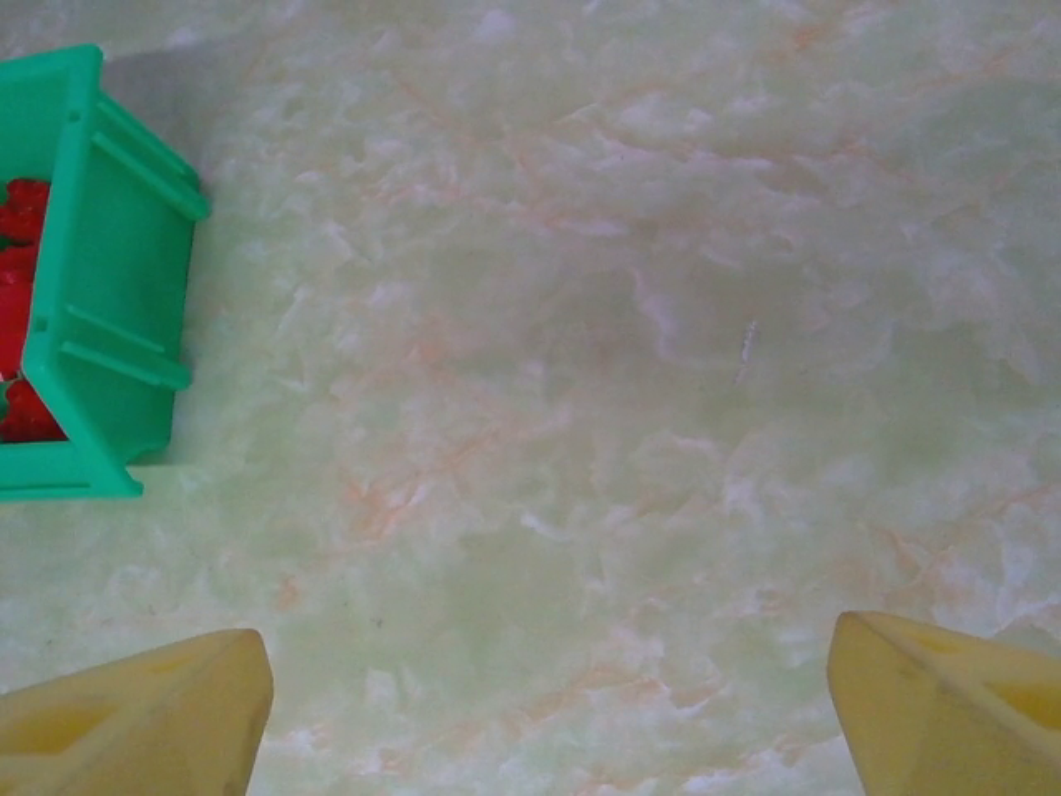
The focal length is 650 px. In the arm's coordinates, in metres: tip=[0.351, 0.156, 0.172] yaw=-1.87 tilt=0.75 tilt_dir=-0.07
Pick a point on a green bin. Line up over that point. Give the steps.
Green bin: at (116, 249)
Spot straight below the gripper: (634, 614)
Offset right in the image ≈ -0.203 m
Offset up in the image ≈ 0.151 m
Image right, in the arm's axes = (cos(yaw), sin(yaw)) = (cos(-1.87), sin(-1.87)) = (-0.295, -0.956)
Image up, in the arm's axes = (-sin(yaw), cos(yaw)) = (0.956, -0.295)
Move = offset right × image right + offset up × image up = -0.203 × (-0.295, -0.956) + 0.151 × (0.956, -0.295) = (0.204, 0.150) m
New position = tip + move = (0.351, 0.156) + (0.204, 0.150) = (0.555, 0.306) m
Length of the move = √(0.204² + 0.150²) = 0.253 m
Lined up already (within 0.02 m)? 0.253 ≥ 0.02, so no
